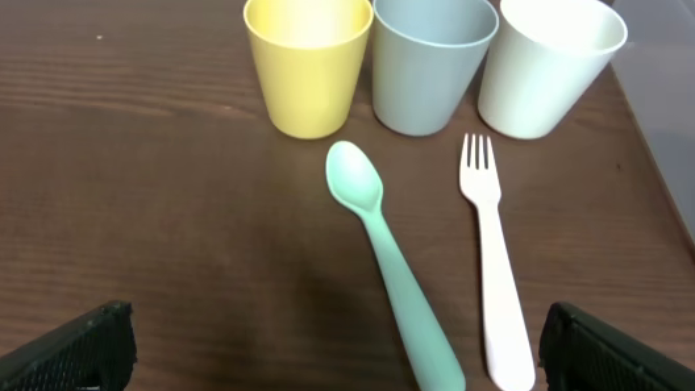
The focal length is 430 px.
**Question:** Distance the end effector must still advance to draw level with the pale round cup located at (553, 21)?
**Answer:** It's 23.8 cm.

**Question:** Work out how far left or right the container located at (681, 66) is from the claw.
**Answer:** Probably 24.0 cm to the right.

**Question:** Align with the white fork located at (508, 357): left or right?
**Answer:** Going by the photo, right.

**Question:** find the forward offset of the container located at (681, 66) from the fingertips along the tool axis
**Answer:** Looks like 22.3 cm.

**Question:** How far from the camera would you say the white fork located at (508, 357) is?
**Answer:** I'd say 20.2 cm.

**Question:** Where does the pale round cup located at (553, 21) sit laterally compared with the fingertips?
**Answer:** It comes to 15.3 cm to the right.

